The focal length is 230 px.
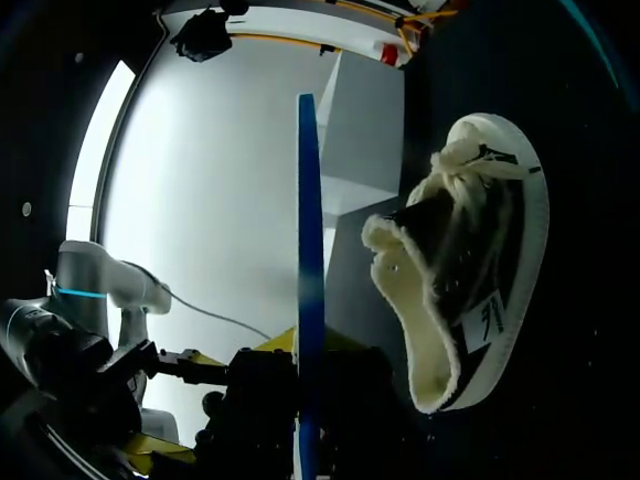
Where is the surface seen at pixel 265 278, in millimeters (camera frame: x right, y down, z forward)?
(-379, 267, 1577)

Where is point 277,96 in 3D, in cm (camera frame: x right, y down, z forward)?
(-30.9, -107.7, 149.2)

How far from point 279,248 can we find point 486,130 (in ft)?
4.982

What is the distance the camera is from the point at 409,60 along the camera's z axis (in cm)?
35.2

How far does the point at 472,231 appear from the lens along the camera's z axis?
0.113m

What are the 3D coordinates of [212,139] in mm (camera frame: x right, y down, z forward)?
(-769, -730, 1446)

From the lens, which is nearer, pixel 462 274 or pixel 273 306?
pixel 462 274

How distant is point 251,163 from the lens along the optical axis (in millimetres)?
1508

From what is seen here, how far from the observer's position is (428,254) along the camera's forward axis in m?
0.111

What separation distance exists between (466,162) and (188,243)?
5.538ft

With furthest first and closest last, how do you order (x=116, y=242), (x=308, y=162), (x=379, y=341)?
1. (x=116, y=242)
2. (x=379, y=341)
3. (x=308, y=162)

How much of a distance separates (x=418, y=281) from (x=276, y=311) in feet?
5.121

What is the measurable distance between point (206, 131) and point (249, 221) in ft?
2.494

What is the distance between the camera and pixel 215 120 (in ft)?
4.720

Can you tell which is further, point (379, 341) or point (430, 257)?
point (379, 341)

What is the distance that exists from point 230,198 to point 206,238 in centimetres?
32.7

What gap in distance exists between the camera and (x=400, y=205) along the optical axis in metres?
0.364

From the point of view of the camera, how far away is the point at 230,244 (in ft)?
4.987

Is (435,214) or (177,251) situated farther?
(177,251)

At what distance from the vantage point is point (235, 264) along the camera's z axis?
1.534 metres

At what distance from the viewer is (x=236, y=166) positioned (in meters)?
1.492

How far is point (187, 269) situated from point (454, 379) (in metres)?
1.710

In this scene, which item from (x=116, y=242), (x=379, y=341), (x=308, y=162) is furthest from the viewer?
(x=116, y=242)
